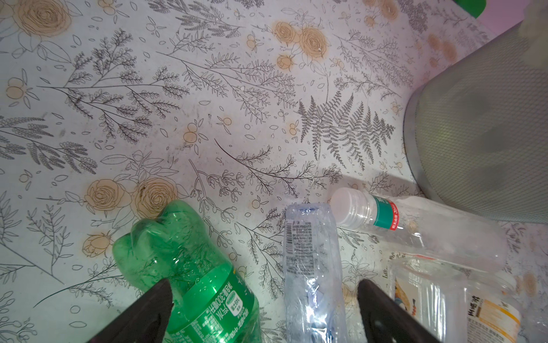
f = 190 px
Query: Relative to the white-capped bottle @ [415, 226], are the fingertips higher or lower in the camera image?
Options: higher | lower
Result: lower
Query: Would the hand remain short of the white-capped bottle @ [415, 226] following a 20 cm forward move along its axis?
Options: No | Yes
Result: No
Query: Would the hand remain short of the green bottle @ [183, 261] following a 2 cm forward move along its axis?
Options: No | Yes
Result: Yes
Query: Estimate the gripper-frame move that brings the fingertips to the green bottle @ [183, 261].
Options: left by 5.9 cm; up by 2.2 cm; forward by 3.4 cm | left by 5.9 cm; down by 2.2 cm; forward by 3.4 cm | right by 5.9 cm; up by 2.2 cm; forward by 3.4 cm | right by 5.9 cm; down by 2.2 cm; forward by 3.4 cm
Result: left by 5.9 cm; down by 2.2 cm; forward by 3.4 cm
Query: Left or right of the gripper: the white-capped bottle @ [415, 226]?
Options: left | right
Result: right
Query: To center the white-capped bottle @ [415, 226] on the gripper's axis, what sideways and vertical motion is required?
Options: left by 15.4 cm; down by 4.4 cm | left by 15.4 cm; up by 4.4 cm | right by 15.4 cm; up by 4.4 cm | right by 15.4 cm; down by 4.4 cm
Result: right by 15.4 cm; down by 4.4 cm
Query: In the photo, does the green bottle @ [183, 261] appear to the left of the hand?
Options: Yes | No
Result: Yes
